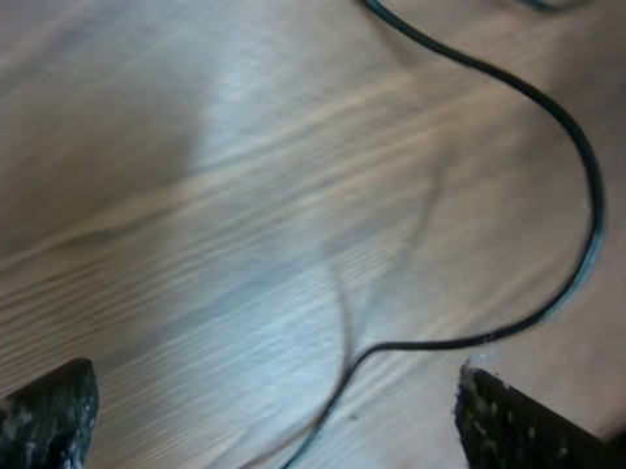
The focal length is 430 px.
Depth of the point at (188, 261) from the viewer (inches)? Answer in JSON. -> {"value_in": 9.0}
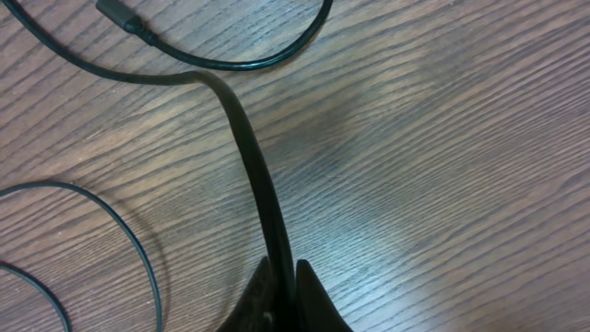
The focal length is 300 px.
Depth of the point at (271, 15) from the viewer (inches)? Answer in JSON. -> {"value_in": 6.6}
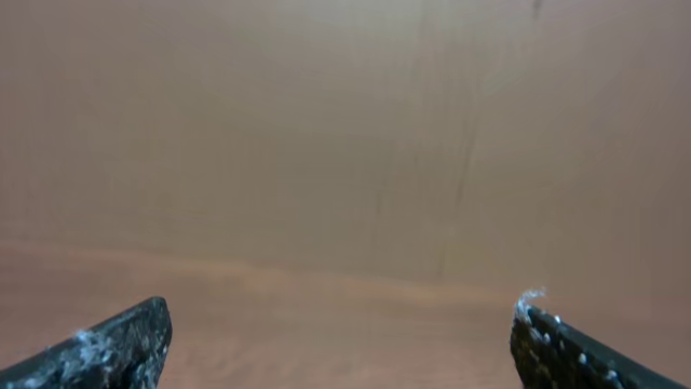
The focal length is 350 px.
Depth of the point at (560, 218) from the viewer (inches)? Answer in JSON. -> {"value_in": 27.5}
